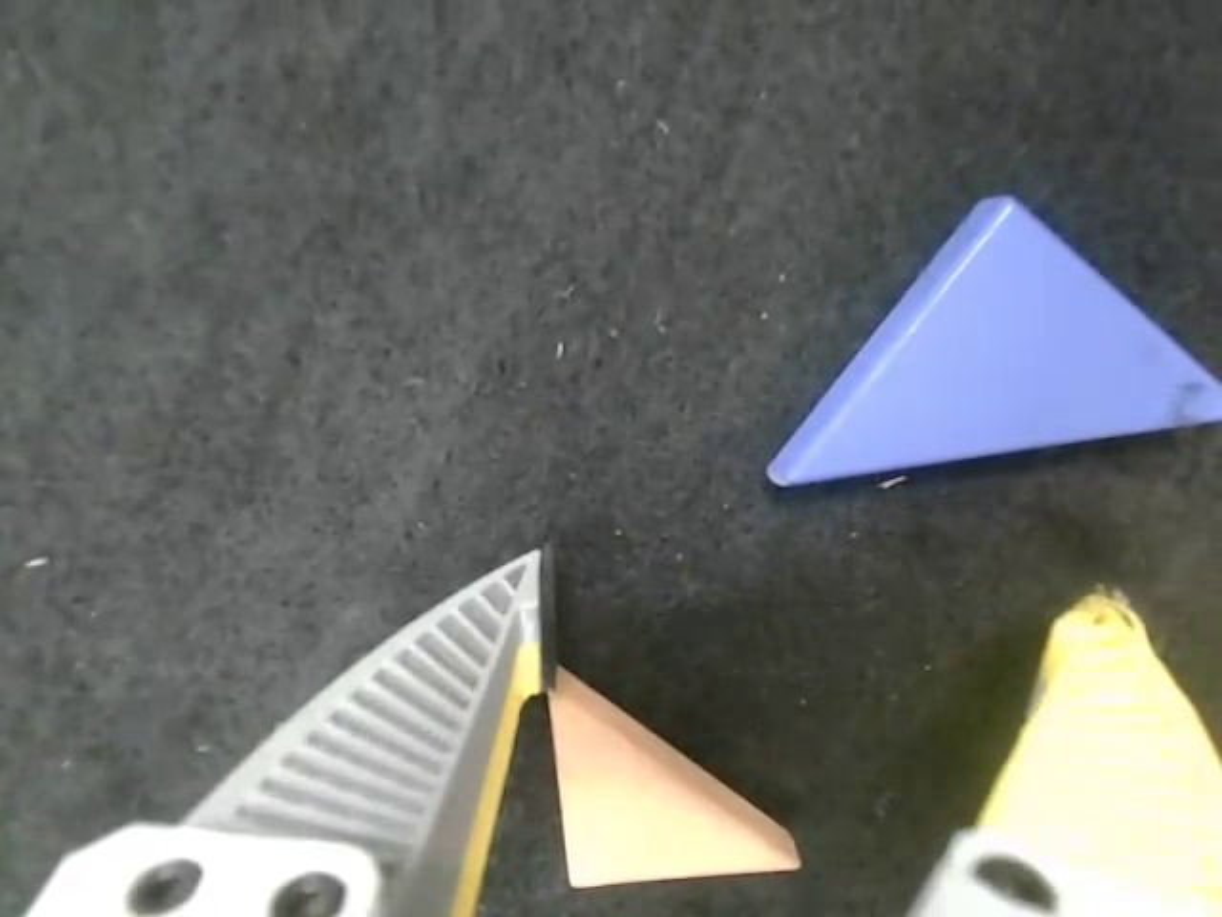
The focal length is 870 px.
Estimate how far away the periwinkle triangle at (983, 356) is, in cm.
11.1
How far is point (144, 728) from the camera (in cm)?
12.5
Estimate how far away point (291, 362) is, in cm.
11.5
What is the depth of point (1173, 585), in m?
0.127
